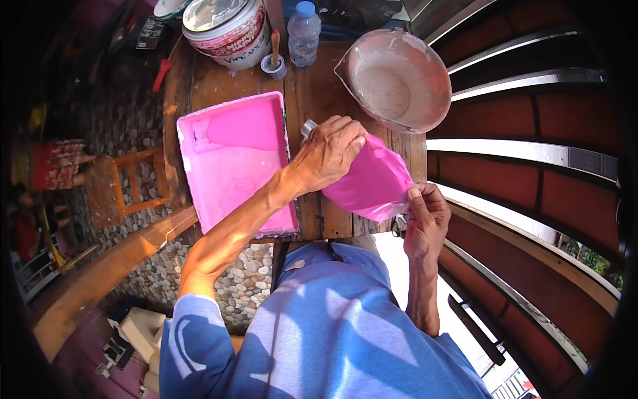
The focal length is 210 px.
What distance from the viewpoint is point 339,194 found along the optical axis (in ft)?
1.369

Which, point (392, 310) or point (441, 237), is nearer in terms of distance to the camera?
point (441, 237)

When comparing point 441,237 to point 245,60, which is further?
point 245,60

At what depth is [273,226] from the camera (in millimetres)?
530

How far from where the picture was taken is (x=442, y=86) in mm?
350

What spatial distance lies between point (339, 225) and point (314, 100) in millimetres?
348

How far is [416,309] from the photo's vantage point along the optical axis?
291 mm

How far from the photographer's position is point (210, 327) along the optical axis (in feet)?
0.587

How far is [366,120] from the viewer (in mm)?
494

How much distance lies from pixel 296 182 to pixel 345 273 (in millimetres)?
194

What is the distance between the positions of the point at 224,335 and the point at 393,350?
0.676ft

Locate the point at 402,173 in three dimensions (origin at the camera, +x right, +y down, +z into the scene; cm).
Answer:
(11.1, -4.1, 25.7)

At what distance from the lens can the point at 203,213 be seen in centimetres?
50.5

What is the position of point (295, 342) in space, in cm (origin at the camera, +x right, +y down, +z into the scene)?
(-2.9, 16.2, 19.9)

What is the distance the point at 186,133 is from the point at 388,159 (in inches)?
19.36

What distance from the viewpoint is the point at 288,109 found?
1.597ft

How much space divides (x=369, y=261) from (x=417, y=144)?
0.354 m

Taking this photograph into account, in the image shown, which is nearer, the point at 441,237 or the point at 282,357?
the point at 282,357

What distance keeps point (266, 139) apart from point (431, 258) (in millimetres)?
436

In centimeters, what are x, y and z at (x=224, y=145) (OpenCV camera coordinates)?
(-25.0, -15.4, 47.9)

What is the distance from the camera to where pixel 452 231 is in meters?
0.267

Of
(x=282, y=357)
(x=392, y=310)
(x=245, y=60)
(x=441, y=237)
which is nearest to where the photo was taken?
(x=282, y=357)

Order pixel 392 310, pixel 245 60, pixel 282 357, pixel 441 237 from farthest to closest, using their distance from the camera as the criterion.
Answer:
pixel 245 60
pixel 392 310
pixel 441 237
pixel 282 357
